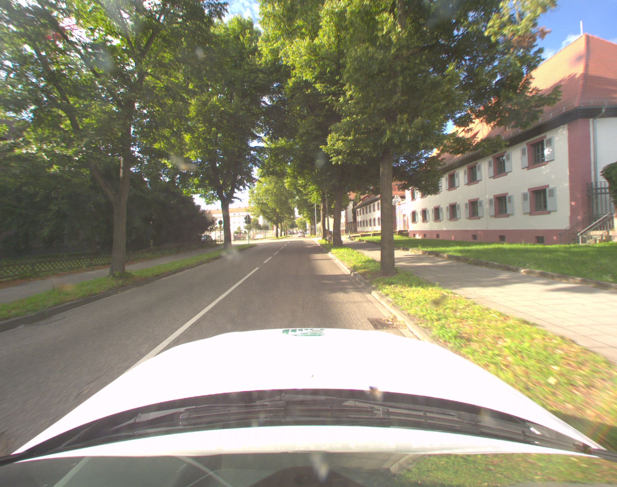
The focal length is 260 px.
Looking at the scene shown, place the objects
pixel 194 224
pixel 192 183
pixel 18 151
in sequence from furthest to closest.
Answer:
pixel 194 224 → pixel 192 183 → pixel 18 151

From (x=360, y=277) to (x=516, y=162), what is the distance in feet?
58.4

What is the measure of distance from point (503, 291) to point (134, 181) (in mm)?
20681

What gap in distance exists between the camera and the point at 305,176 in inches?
1229

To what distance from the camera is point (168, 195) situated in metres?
25.0

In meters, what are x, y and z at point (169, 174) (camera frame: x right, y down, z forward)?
(-9.79, -4.79, 17.87)

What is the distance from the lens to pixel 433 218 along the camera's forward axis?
30250 mm

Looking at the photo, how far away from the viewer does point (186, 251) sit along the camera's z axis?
2058 cm

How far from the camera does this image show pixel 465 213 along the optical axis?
79.8ft

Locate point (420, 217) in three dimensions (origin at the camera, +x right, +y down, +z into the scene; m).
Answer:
(14.03, -3.26, 33.66)

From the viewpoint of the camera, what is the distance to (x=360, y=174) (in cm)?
1737

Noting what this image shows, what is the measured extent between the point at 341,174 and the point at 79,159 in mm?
14136

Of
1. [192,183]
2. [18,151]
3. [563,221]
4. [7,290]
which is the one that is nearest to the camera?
[18,151]

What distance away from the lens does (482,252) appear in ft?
37.2

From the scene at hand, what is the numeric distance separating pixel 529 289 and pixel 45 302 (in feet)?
33.7

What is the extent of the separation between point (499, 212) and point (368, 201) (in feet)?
122

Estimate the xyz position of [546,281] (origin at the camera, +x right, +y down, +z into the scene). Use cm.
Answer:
(532, 82, 615)

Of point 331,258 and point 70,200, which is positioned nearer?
point 331,258

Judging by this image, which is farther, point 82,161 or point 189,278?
point 189,278

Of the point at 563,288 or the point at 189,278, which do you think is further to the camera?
the point at 189,278

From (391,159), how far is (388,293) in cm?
401

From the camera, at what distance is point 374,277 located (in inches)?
278

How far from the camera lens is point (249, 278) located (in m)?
8.44
